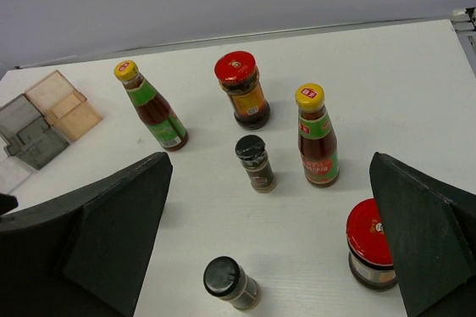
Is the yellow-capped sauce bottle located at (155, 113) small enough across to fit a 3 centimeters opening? Nope
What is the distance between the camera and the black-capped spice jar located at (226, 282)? 34.5 centimeters
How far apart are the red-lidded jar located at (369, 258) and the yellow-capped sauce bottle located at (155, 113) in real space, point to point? 37.6 centimeters
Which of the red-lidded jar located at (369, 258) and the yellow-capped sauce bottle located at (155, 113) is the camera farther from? The yellow-capped sauce bottle
